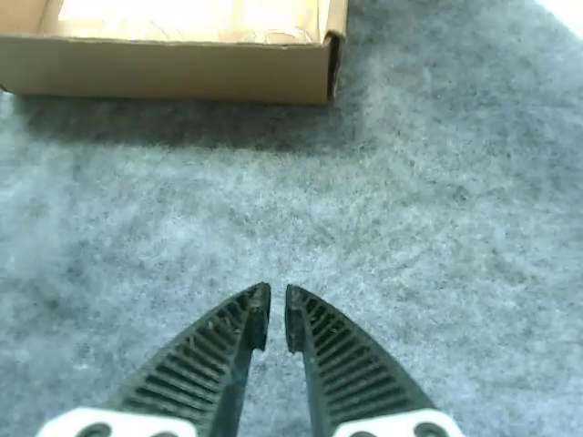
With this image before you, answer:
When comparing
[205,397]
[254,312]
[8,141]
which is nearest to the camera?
[205,397]

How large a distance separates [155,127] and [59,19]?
0.081m

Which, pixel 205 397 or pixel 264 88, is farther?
pixel 264 88

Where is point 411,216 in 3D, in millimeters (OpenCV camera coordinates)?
(43, -1, 162)

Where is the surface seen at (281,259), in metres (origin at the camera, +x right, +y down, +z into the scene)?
(-0.008, 0.016, 0.159)

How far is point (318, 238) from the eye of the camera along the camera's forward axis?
16.1 cm

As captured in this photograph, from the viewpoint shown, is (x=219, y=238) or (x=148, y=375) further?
(x=219, y=238)

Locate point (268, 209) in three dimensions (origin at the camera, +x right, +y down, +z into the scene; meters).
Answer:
(-0.013, -0.004, 0.166)

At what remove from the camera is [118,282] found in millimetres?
159

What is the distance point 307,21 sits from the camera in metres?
0.193

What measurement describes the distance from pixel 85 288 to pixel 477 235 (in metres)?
0.153

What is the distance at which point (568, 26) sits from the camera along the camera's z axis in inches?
7.33

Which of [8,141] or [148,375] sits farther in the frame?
[8,141]

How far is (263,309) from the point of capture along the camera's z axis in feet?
0.380

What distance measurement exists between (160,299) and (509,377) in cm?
12.8

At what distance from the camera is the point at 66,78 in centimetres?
17.5

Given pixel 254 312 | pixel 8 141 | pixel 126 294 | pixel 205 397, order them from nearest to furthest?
pixel 205 397 → pixel 254 312 → pixel 126 294 → pixel 8 141

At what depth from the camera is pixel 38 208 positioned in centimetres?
17.2

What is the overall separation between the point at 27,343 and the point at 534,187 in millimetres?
203

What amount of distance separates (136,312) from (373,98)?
0.131 metres

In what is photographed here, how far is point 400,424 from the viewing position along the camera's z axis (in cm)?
7.4

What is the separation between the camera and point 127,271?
16.1cm

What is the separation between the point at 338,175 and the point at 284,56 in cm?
5.0
